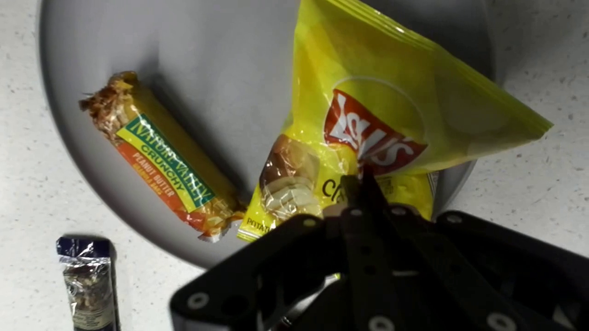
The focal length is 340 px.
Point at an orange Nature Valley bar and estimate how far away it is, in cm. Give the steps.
Location: (161, 161)
Edge pixels: (104, 87), (228, 229)
Span in pixels = √((228 − 104)² + (229 − 87)²) = 189 px
Real span ≈ 11.7 cm
Distance from the camera = focal length × real span / span in pixels = 340 × 11.7 / 189 = 21.0 cm
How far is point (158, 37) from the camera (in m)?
0.200
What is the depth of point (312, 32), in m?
0.148
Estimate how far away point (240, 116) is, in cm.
21.5
